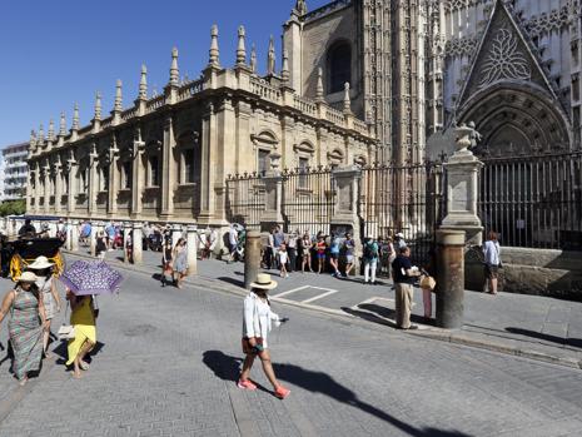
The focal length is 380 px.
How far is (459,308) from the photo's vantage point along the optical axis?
6.85m

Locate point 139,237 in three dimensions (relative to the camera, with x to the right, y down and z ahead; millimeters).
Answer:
(-6059, 745, 14888)

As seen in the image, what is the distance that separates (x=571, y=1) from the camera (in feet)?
67.4

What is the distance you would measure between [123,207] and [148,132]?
5.55 meters

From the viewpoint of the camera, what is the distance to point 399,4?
81.3ft

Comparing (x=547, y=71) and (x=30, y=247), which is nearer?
(x=30, y=247)

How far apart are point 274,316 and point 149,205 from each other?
1954 centimetres

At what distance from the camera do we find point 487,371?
498 cm

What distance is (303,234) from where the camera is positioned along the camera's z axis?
14.1m

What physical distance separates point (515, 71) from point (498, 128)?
3.23 meters

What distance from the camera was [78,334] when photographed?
4.66m

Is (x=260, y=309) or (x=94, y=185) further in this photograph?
(x=94, y=185)

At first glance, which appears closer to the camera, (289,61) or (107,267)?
(107,267)

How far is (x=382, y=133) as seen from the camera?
25907 mm

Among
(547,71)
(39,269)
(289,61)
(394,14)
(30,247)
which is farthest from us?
(289,61)

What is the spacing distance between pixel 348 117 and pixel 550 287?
57.8ft

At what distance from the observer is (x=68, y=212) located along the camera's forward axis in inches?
1232

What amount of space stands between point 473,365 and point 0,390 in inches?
231

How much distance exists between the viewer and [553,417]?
12.5 feet

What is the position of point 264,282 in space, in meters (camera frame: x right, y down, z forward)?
(-0.30, 0.72, 4.27)

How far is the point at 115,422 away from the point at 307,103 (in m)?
20.3

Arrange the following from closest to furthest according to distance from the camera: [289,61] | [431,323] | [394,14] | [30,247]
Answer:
[431,323]
[30,247]
[394,14]
[289,61]

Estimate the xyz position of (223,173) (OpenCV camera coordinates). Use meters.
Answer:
(-3.12, -2.07, 17.24)
